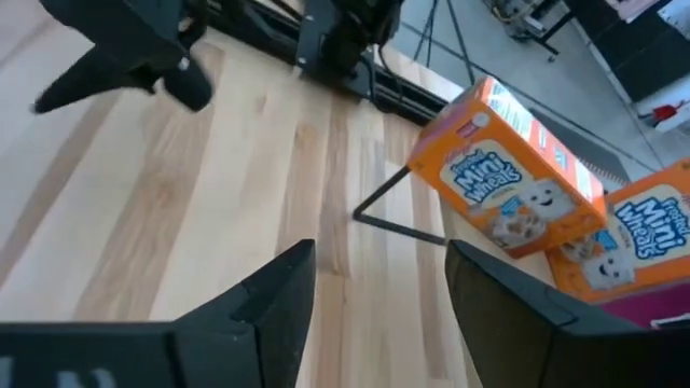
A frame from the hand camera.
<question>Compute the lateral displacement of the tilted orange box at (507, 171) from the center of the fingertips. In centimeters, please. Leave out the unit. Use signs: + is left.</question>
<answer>-9.5</answer>
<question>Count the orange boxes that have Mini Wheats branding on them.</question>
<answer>There are two orange Mini Wheats boxes.</answer>
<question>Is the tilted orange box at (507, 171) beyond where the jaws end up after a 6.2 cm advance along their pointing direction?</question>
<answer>Yes</answer>
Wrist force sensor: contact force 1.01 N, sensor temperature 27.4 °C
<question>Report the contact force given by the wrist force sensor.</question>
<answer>The contact force is 1.01 N.</answer>
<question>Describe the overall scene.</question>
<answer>The camera looks over a striped, light wooden tabletop, with black gripper fingers at the bottom edge. Orange cereal boxes are on the right, and black mechanical equipment is toward the top. A grey floor is visible in the background beyond the table.</answer>
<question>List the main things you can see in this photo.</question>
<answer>I can see orange Mini Wheats boxes, a wooden tabletop, a thin dark L-shaped outline on the table, black robotic equipment, and black gripper fingers.</answer>
